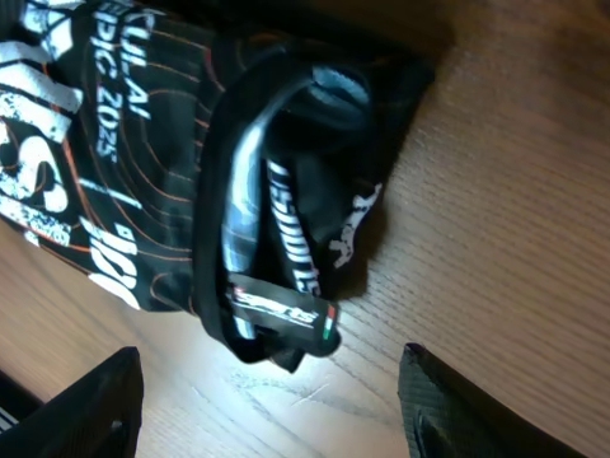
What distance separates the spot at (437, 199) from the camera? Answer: About 0.171 meters.
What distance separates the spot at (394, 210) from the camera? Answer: About 0.178 meters.
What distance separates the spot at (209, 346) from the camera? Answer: About 0.241 meters.
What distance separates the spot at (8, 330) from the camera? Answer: About 0.305 meters.
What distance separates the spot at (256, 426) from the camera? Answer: About 0.253 meters.
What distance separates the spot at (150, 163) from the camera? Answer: About 0.162 meters.
